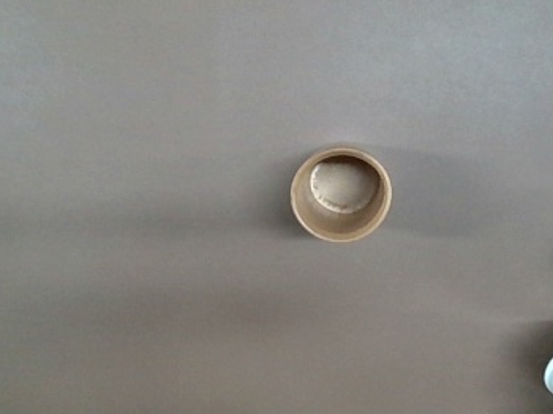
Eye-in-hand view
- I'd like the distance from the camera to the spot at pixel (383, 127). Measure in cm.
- 60.5 cm
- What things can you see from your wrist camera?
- A round open container, part of a white object at the edge, and a grey surface.
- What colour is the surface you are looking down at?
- Brownish grey.
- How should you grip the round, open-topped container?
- Close the fingers gently on opposite sides of its wall, without squeezing hard enough to crush or tip it.
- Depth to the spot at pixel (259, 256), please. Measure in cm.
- 64.2 cm
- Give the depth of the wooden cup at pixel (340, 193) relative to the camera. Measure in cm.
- 60.5 cm
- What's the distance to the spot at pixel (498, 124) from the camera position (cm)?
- 59.1 cm
